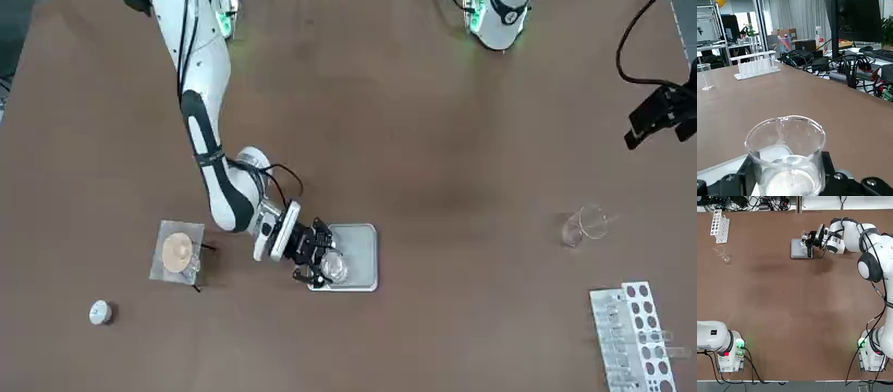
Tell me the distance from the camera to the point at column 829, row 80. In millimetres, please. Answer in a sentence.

It's 676mm away.

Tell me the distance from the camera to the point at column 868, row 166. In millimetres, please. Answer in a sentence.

It's 257mm away.

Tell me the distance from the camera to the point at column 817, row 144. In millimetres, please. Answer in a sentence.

It's 159mm away.

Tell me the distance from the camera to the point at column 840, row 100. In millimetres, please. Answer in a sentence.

It's 486mm away.

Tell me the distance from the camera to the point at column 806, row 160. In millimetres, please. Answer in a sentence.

It's 133mm away.

